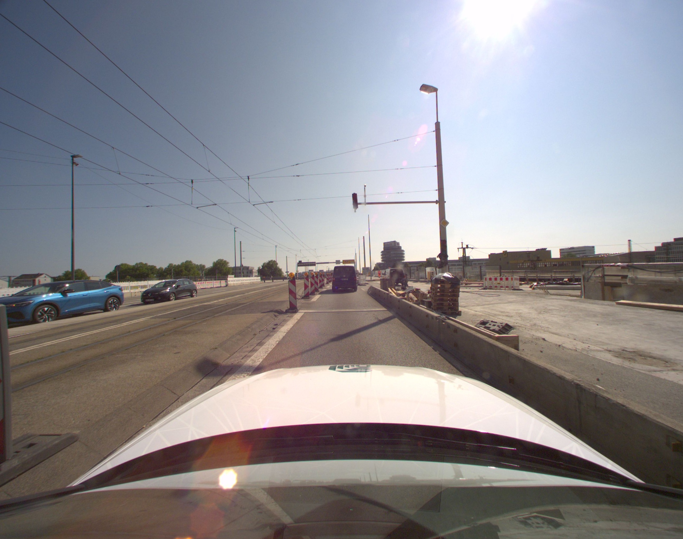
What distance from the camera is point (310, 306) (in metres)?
10.8

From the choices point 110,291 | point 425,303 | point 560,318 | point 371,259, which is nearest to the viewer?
point 560,318

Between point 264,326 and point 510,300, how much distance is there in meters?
10.6

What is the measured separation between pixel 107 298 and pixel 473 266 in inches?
1250

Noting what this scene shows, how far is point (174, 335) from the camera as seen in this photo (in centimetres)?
597

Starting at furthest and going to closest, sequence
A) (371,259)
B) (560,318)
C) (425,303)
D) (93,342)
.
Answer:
(371,259)
(425,303)
(560,318)
(93,342)

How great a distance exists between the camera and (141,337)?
19.6ft

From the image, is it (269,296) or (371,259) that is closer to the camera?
(269,296)

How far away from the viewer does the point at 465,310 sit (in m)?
9.78

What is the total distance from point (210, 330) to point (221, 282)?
128ft

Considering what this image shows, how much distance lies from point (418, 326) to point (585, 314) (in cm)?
551

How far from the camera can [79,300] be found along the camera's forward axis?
1076cm

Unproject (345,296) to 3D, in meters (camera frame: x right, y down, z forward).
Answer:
(-0.06, 1.68, 15.21)

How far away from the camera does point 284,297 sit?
1439 centimetres

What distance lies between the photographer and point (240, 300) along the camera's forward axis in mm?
13528

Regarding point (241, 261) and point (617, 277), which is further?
point (241, 261)

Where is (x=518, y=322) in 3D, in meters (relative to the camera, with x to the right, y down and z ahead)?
(5.01, 1.57, 7.43)

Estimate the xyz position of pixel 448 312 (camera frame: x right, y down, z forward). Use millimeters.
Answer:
(3399, 1465, 8485)

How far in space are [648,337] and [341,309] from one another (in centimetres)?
817

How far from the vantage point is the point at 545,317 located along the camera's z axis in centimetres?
782

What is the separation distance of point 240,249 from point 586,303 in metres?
59.6

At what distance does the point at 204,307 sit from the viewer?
11140 mm

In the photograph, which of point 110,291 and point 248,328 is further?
point 110,291
